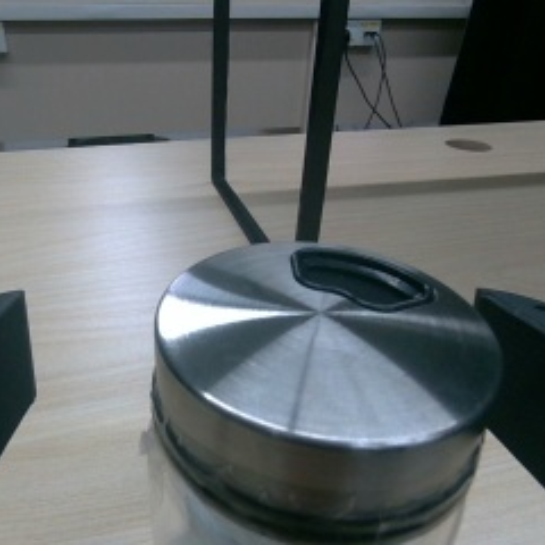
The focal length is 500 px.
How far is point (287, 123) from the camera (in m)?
1.739
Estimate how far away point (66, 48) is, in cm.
148.2
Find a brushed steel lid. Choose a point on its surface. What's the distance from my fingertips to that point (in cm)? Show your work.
Where the fingertips would meet: pixel (247, 306), depth ≈ 11.4 cm
Brushed steel lid: pixel (316, 364), depth ≈ 7.8 cm
Forward = object depth - fingertip depth = 7.8 - 11.4 = -3.6 cm
Right of the fingertips ≈ 0.8 cm
Down from the fingertips ≈ 0.7 cm
Straight-line distance = √(forward² + right² + down²) = √((-3.6)² + 0.8² + 0.7²) = 3.8 cm
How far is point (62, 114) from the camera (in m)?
1.580
